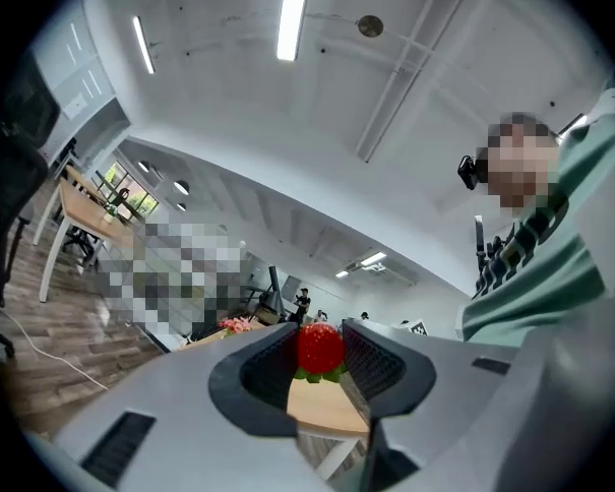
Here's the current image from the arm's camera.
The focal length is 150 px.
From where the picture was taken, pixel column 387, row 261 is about 4.095m away.
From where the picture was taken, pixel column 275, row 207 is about 5.286m away.
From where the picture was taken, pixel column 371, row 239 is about 1.776m away.
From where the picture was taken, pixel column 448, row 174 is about 1.636m away.
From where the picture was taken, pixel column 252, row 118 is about 2.374m away.
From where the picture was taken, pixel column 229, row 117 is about 2.360m away.
